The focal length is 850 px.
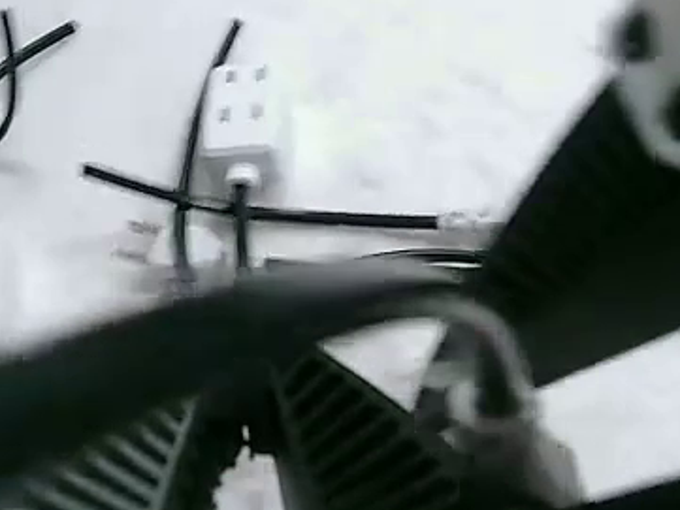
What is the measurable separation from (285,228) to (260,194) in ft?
0.05

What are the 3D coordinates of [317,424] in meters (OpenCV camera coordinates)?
(-0.003, 0.019, 0.101)

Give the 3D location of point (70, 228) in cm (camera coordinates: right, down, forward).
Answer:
(-9.0, -0.9, 28.2)

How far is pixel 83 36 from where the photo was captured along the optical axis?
32.0cm

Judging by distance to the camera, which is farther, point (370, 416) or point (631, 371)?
point (631, 371)

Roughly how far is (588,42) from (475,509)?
23.9 centimetres

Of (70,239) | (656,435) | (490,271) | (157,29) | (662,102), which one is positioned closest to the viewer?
(662,102)

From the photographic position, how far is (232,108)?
29.4 centimetres

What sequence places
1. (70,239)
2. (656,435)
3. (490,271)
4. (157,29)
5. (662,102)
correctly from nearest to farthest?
1. (662,102)
2. (490,271)
3. (656,435)
4. (70,239)
5. (157,29)

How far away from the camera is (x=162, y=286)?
272 millimetres

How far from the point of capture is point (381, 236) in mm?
271

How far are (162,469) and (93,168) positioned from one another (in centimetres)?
21.3

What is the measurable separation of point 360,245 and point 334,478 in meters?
0.18

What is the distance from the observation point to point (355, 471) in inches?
3.76

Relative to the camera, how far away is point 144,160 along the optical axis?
291mm

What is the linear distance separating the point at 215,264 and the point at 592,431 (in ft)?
0.39

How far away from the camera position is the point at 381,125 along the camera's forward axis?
28.9 cm

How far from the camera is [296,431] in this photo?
3.99 inches

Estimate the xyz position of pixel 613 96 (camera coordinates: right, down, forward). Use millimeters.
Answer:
(30, -17, 95)

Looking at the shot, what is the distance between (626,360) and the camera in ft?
0.81

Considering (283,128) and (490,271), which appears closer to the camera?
(490,271)

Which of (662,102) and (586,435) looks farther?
(586,435)

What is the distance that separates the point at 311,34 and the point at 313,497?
0.24 meters
